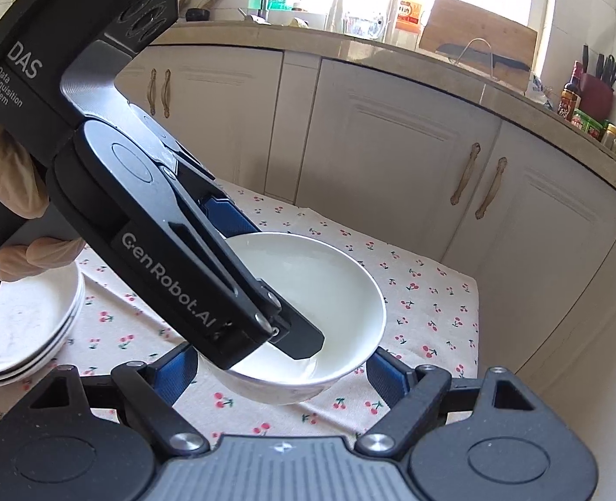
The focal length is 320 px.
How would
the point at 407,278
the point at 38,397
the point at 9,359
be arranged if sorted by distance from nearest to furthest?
the point at 38,397, the point at 9,359, the point at 407,278

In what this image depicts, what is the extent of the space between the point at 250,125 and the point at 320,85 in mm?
203

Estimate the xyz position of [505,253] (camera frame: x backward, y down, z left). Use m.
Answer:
(-0.617, -0.001, -0.434)

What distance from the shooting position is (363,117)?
24.25 inches

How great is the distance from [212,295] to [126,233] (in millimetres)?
25

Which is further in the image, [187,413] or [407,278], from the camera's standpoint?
[407,278]

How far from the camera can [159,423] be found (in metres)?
0.057

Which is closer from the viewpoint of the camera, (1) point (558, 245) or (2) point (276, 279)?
(2) point (276, 279)

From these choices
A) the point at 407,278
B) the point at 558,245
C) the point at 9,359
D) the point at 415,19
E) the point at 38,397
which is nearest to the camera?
the point at 38,397

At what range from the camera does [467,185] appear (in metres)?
0.594

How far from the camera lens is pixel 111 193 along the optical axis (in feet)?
0.205

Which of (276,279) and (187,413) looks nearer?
(276,279)

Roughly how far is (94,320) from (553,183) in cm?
77.1

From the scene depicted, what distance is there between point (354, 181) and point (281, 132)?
198mm

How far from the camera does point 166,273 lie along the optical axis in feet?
0.225

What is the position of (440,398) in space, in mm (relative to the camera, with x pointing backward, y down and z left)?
(-78, 40, -38)

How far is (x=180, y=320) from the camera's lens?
0.072 m

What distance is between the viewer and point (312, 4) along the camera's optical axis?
3.114 ft

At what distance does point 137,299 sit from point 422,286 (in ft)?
1.108

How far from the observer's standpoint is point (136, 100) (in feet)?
2.632

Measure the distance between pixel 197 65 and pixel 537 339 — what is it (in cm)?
110.7

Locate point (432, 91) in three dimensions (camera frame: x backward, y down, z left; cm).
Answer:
(-53.3, -30.4, -23.9)

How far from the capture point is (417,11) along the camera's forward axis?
2.650 feet
